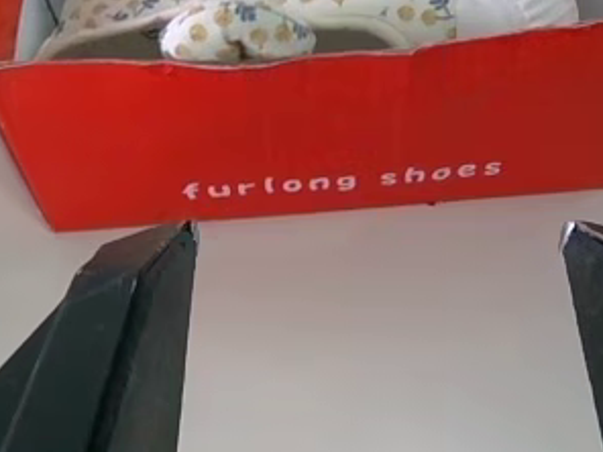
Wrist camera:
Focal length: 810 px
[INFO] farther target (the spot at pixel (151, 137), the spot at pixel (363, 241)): The spot at pixel (363, 241)
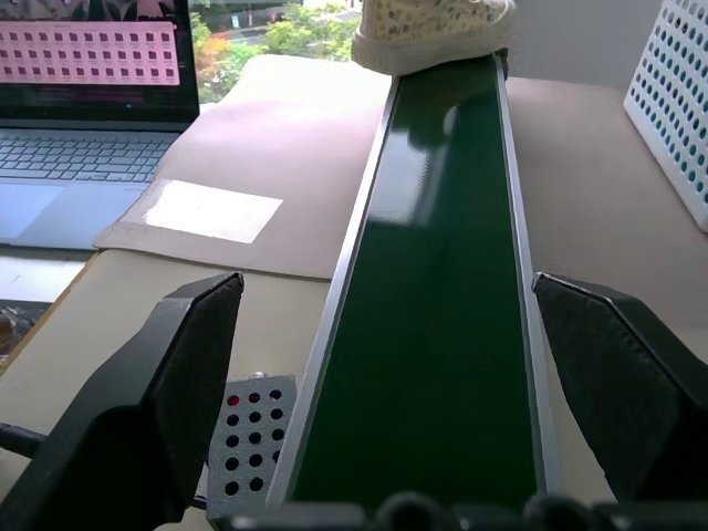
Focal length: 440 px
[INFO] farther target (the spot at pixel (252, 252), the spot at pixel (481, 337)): The spot at pixel (252, 252)
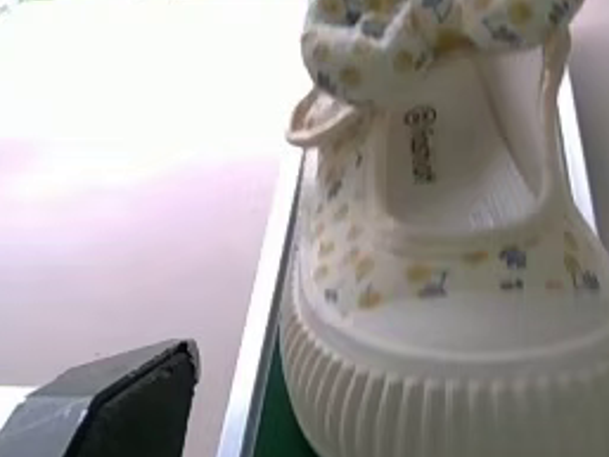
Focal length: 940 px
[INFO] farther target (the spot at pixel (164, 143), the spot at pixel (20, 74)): The spot at pixel (20, 74)
